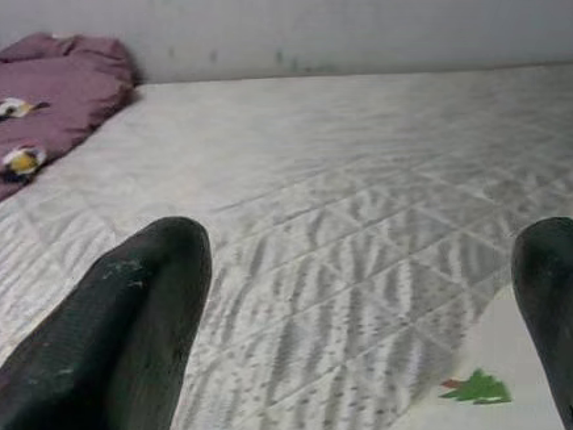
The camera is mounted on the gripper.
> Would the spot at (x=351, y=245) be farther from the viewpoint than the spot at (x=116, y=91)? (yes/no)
no
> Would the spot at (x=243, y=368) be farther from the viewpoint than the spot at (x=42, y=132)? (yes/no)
no
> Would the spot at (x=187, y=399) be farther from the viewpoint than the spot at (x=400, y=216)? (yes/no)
no
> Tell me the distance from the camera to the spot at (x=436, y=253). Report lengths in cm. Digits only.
69.8
